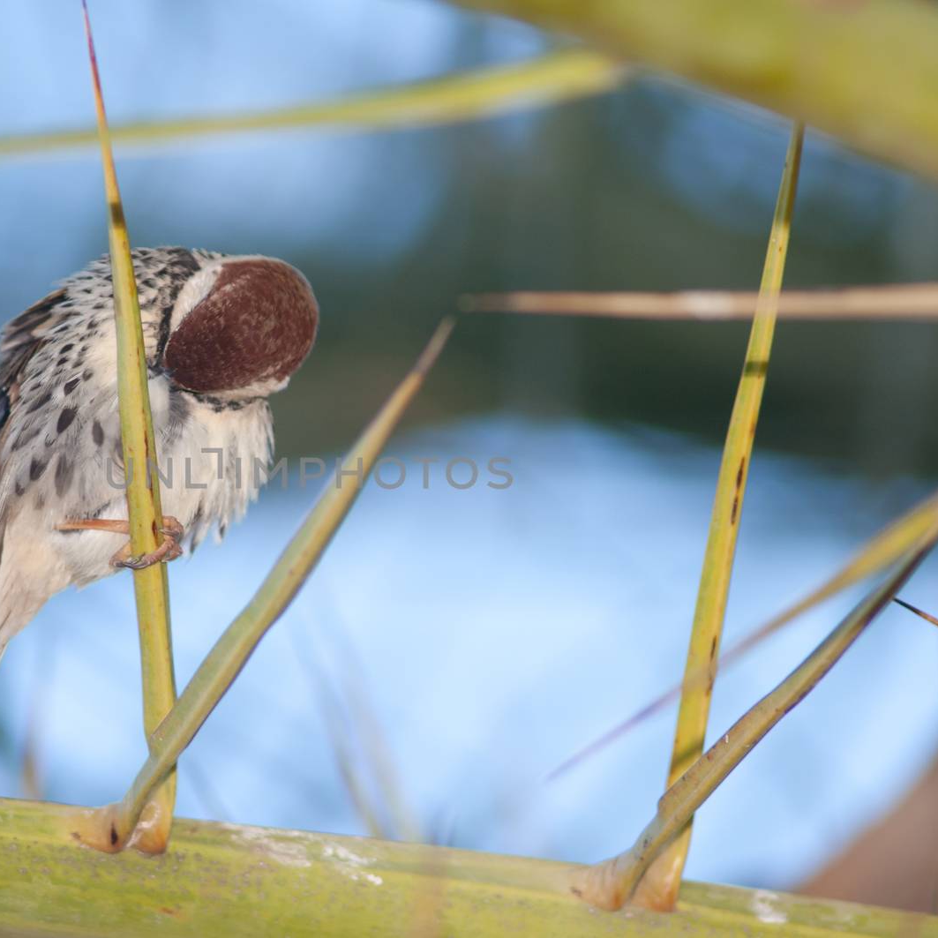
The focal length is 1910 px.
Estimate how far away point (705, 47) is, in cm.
33.8
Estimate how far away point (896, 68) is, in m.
0.34
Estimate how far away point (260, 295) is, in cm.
62.8
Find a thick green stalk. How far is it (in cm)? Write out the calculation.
Pixel: (724, 526)
Endpoints: (663, 910), (798, 124)
Size in pixels = sqrt((798 - 663)^2 + (910 - 124)^2) = 798 px
Physical size ≈ 17.1 cm
Depth = focal length * physical size / size in pixels = 1910 * 17.1 / 798 = 40.9 cm
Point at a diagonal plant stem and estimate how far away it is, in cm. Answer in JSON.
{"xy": [329, 112], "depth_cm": 44.7}
